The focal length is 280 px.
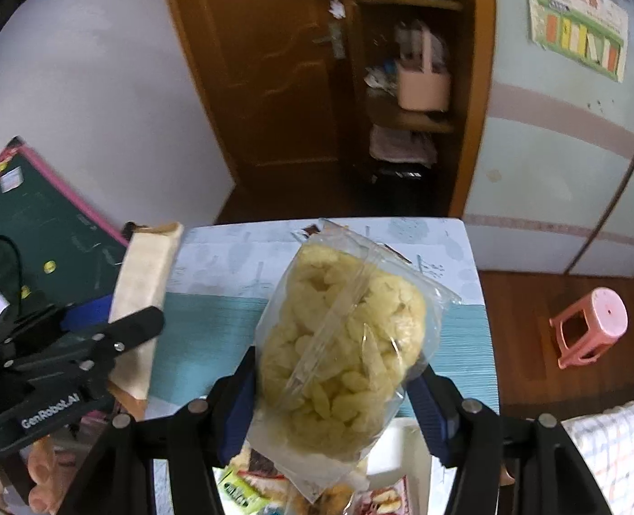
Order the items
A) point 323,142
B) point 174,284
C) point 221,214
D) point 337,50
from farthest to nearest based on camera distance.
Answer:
point 221,214 → point 323,142 → point 337,50 → point 174,284

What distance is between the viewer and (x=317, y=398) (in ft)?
0.297

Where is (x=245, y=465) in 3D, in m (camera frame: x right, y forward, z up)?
(-0.106, 0.298, -0.287)

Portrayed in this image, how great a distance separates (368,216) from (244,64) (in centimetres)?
109.0

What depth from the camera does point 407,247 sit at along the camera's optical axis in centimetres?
52.1

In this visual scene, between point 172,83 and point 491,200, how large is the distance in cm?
154.1

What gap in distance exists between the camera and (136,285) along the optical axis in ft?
0.498

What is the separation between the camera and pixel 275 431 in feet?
0.308

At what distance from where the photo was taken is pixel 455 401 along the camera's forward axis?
0.233 feet

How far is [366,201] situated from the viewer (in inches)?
62.16

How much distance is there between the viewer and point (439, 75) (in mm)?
681

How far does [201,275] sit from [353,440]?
55.2cm

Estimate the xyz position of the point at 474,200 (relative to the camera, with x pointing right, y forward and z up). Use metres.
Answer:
(0.566, 0.877, 0.219)

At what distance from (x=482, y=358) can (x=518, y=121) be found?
0.709 m

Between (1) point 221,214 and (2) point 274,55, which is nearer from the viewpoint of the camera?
(2) point 274,55

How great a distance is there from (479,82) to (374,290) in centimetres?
76.9

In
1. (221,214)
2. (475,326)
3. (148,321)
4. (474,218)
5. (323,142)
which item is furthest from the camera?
(221,214)

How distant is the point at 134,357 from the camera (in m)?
0.136

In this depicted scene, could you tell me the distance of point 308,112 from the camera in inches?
53.51

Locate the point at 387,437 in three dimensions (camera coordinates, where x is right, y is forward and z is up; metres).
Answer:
(0.096, 0.319, -0.251)

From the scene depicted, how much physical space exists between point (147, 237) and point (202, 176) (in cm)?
147.1

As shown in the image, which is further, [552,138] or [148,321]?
[552,138]

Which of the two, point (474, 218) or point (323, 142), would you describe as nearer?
point (474, 218)
